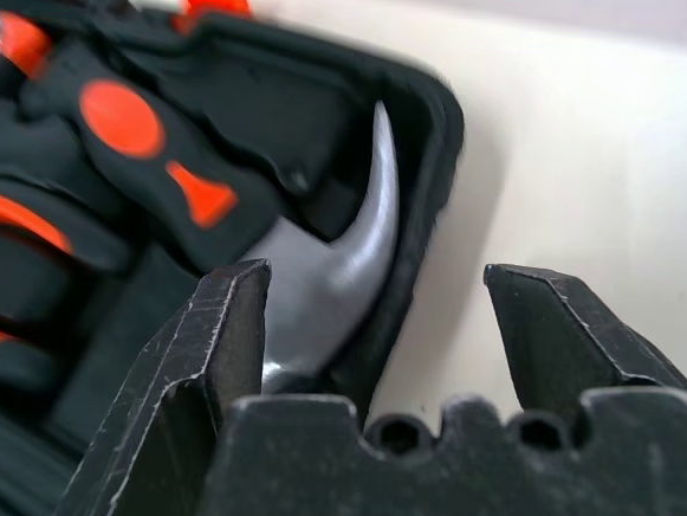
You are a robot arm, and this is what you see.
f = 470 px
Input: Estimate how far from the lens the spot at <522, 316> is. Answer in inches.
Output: 3.4 in
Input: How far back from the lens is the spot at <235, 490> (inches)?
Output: 1.8 in
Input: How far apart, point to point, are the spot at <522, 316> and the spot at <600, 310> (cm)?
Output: 1.7 cm
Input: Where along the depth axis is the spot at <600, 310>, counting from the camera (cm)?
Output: 7.0 cm
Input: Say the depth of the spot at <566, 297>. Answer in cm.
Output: 7.3 cm
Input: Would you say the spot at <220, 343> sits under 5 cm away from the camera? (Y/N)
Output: N
